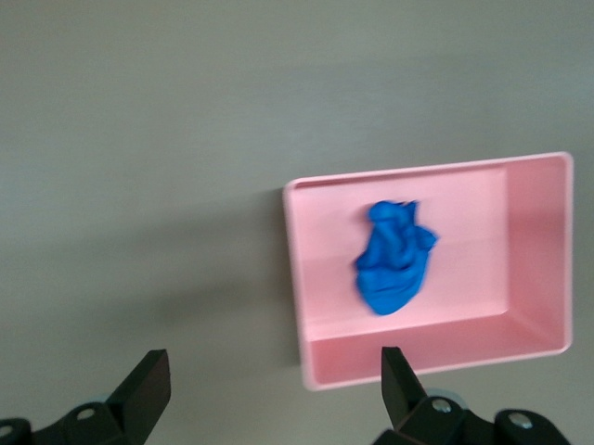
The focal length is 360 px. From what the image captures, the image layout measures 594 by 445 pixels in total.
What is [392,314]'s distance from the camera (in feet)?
1.674

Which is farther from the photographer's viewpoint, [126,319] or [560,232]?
[126,319]

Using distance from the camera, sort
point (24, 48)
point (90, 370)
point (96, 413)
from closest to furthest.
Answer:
point (96, 413) < point (24, 48) < point (90, 370)

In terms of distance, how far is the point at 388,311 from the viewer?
0.500 m

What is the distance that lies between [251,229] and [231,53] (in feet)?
0.725

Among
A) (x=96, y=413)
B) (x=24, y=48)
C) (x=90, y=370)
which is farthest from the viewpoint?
(x=90, y=370)

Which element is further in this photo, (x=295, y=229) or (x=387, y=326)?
(x=387, y=326)

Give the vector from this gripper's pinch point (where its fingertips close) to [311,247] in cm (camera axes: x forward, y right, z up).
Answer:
(32.1, 2.7, 2.9)

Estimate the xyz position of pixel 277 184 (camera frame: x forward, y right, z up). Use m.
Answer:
(0.468, -0.029, 0.052)

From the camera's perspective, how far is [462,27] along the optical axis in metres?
0.456

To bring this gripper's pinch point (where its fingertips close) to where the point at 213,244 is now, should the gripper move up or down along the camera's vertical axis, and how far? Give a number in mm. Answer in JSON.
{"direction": "up", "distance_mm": 33}

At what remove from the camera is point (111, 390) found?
0.493m

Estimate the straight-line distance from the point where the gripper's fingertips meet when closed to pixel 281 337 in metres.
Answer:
0.352

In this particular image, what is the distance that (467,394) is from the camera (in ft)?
1.774

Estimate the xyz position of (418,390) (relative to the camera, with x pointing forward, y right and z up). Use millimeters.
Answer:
(115, 38, -54)

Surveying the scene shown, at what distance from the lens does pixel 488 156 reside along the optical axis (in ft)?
1.591

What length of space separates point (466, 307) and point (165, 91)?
503 mm

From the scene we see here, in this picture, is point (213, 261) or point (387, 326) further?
point (387, 326)

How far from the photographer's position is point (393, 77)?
1.504ft

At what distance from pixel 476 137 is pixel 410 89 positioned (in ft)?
0.367

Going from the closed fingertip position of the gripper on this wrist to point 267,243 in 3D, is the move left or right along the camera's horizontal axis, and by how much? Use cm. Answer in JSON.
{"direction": "left", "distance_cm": 3.1}

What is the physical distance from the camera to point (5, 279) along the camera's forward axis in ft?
1.503

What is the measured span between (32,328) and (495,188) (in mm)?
653

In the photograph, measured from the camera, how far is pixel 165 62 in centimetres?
43.4

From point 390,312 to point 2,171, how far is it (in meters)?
0.532

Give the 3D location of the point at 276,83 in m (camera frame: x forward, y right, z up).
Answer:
(0.448, -0.029, 0.175)

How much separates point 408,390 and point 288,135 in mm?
386
